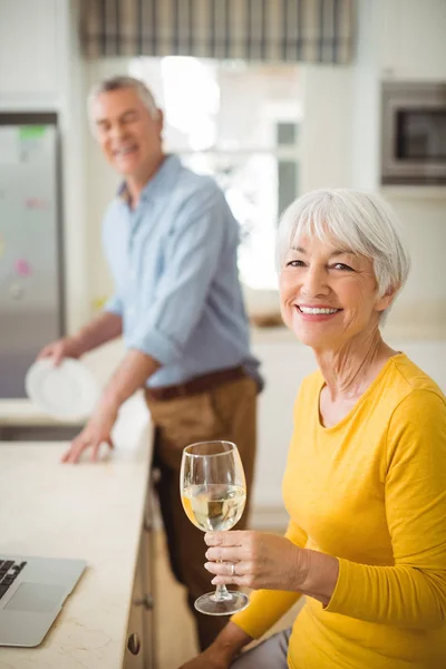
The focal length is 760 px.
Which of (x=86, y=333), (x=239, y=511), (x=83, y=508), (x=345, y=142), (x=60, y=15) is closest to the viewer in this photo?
(x=239, y=511)

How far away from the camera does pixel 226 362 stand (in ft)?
6.67

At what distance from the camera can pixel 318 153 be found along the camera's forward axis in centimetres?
384

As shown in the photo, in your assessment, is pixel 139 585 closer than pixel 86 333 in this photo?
Yes

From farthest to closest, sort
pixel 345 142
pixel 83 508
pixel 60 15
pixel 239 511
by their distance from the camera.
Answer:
pixel 345 142, pixel 60 15, pixel 83 508, pixel 239 511

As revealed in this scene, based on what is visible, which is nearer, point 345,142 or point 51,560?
point 51,560

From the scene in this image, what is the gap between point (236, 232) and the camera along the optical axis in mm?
2018

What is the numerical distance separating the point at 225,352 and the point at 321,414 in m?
0.81

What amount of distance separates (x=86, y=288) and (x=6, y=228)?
1.77 feet

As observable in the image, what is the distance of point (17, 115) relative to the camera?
3328 mm

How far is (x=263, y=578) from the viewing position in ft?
3.04

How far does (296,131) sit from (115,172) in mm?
936

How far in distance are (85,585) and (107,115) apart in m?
1.29

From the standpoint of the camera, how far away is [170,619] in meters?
2.70

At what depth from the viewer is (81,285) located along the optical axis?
141 inches

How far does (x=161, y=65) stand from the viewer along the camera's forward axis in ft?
12.5

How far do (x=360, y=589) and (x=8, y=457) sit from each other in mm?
1025

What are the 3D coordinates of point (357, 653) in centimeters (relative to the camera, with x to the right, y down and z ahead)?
(19, 46, 109)

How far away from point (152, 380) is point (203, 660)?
2.87 ft

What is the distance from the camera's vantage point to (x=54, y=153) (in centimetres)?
331

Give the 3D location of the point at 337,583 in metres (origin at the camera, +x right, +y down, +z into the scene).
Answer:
(0.14, 0.31, 0.96)

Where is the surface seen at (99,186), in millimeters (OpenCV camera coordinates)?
(-610, -732, 3789)

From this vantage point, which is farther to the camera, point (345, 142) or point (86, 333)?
point (345, 142)
